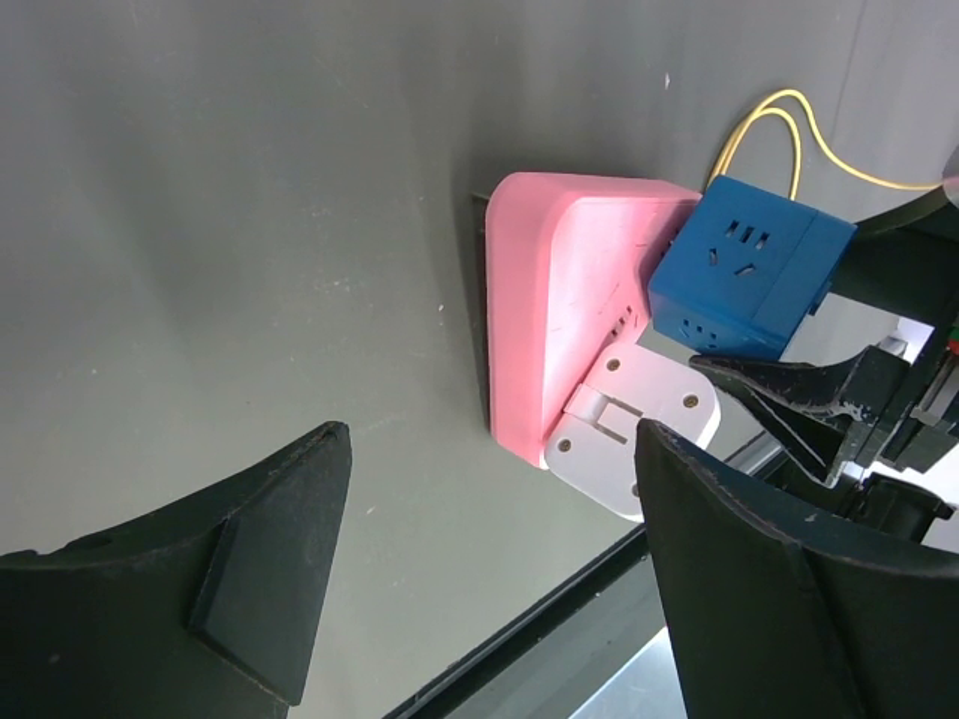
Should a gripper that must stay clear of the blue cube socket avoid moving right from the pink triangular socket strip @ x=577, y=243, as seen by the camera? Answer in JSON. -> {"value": "yes"}
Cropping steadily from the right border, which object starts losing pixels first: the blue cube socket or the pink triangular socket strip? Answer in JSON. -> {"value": "the blue cube socket"}
